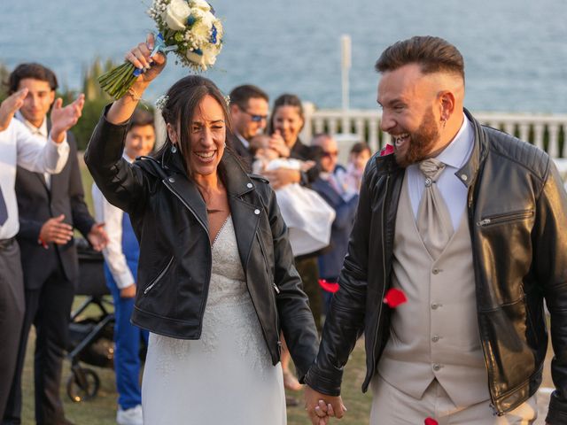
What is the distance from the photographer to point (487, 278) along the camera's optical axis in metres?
5.56

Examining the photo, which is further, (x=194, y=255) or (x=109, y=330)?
(x=109, y=330)

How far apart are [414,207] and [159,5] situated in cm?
128

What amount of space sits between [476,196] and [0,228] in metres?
4.06

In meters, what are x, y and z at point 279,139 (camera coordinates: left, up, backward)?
(0.03, 0.51, -11.45)

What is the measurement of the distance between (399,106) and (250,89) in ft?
20.0

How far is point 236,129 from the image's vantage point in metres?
11.8

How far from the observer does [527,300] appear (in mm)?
5825

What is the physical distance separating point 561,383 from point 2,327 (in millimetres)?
4460

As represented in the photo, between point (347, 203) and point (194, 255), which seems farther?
point (347, 203)

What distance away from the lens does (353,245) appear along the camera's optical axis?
6.33m

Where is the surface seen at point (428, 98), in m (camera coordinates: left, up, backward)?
(-0.50, 0.39, -5.69)

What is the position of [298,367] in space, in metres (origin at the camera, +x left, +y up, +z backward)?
(-0.06, -0.63, -6.66)

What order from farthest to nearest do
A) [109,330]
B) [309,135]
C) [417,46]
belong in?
[309,135] > [109,330] > [417,46]

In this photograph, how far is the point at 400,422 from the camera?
6022 mm

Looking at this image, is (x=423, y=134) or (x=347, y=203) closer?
(x=423, y=134)

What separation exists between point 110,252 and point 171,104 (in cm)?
390

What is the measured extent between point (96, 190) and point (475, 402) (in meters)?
5.03

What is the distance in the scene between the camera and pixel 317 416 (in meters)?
6.43

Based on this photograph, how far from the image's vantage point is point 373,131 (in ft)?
86.8

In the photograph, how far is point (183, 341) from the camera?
654 centimetres

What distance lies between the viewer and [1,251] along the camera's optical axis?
915cm

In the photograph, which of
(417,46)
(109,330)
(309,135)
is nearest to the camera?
(417,46)
